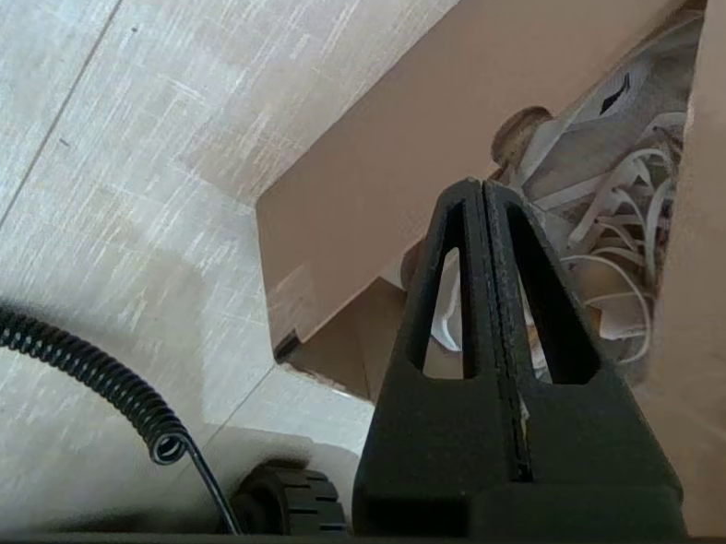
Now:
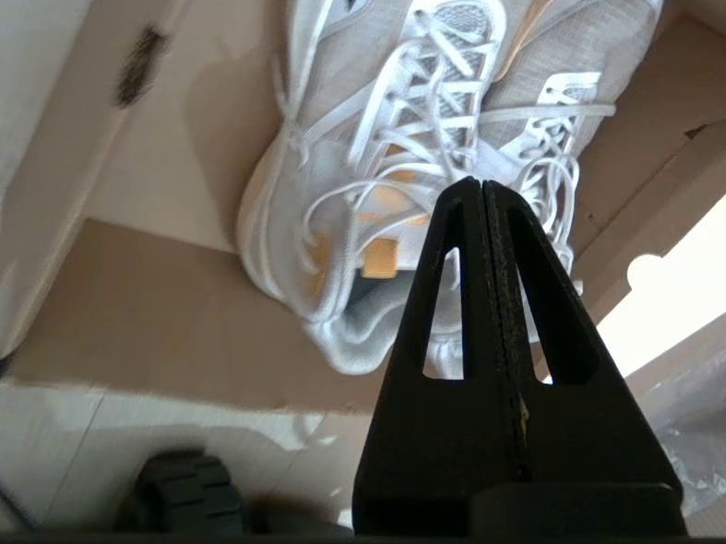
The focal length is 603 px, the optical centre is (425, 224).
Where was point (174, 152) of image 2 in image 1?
hidden
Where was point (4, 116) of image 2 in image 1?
[272, 142]
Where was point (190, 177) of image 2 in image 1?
hidden
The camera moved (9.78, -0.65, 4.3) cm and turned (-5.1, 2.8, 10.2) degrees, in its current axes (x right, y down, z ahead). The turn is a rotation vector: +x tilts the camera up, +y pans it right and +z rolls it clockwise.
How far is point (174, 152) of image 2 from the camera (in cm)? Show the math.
In image 1: hidden, so can't triangulate
Depth ≈ 35.6 cm
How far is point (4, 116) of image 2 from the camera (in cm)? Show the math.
In image 1: (272, 142)
Lens distortion: small
With the camera's turn undone = (272, 142) rotated by (5.1, -2.8, -10.2) degrees = (221, 117)
Shift in x = 221 - 4 = 217 px
Pixels from centre = 221 - 425 = -204 px
Depth = (focal length × move right - pixels from centre × move ahead) / shift = (603 × 9.78 - (-204) × 4.3) / 217 = (5897.34 - (-877.2)) / 217 = 6774.54 / 217 = 31.2 cm
